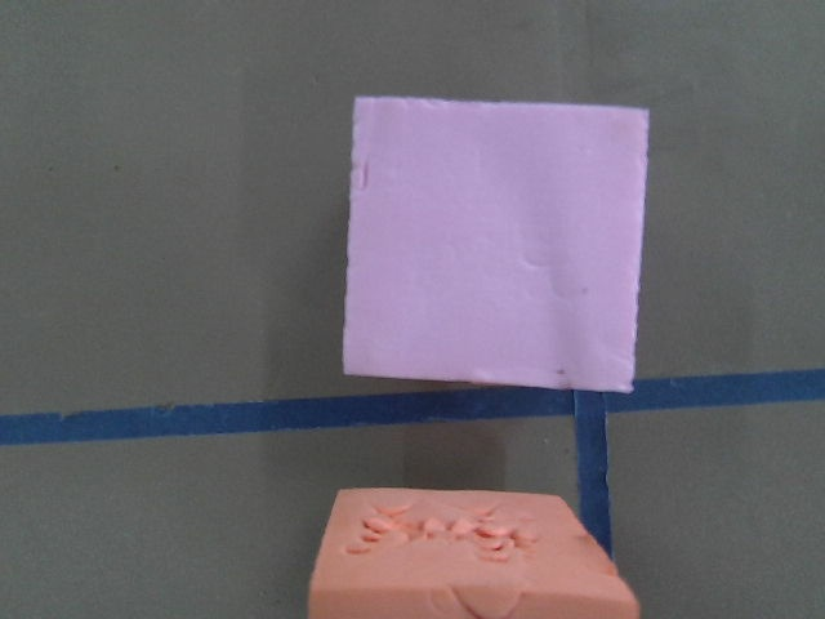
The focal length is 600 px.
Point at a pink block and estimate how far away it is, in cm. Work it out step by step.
Pixel: (496, 213)
Edges: (350, 234), (640, 250)
Size in pixels = sqrt((640 - 350)^2 + (250 - 234)^2) = 290 px
Physical size: about 6.1 cm
Depth = focal length * physical size / size in pixels = 600 * 6.1 / 290 = 12.6 cm
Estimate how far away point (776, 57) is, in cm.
18.0
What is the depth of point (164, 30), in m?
0.183
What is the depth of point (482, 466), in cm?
18.7
